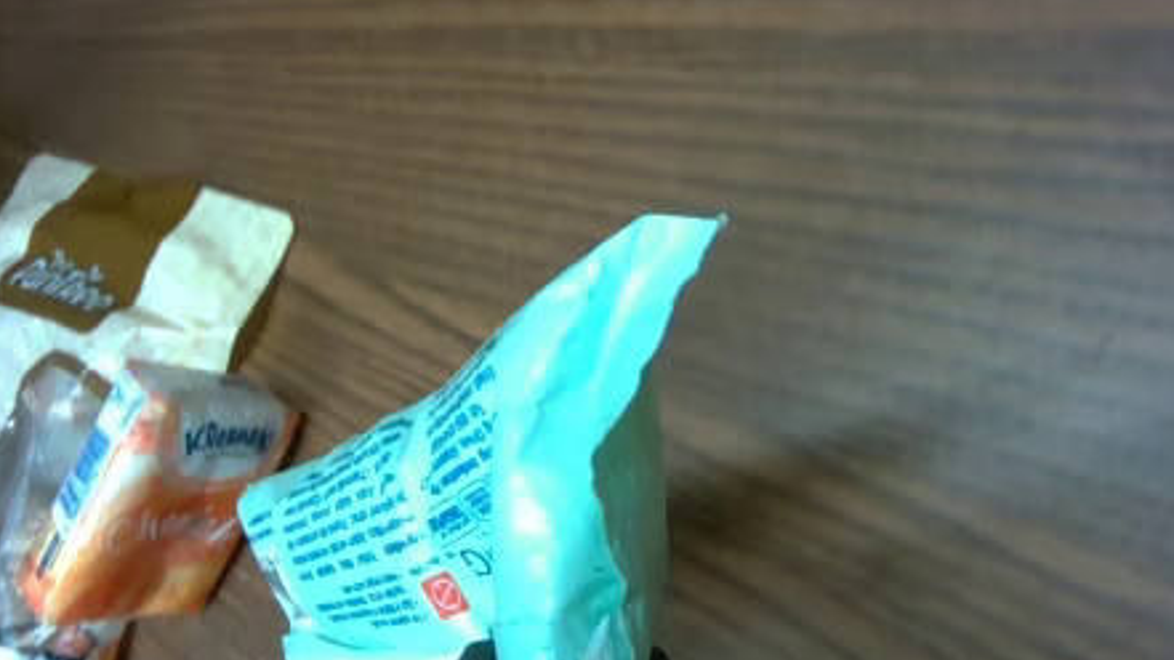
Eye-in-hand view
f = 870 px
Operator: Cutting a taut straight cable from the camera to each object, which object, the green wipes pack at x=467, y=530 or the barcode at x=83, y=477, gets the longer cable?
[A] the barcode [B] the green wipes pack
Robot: [A]
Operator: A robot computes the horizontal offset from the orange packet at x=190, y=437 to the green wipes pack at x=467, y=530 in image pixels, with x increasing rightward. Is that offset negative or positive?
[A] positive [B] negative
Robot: [A]
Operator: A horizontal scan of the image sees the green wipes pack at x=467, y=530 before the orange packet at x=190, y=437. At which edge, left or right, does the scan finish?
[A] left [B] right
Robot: [A]
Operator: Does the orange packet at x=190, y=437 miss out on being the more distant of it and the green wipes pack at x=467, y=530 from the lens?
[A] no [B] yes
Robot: [A]
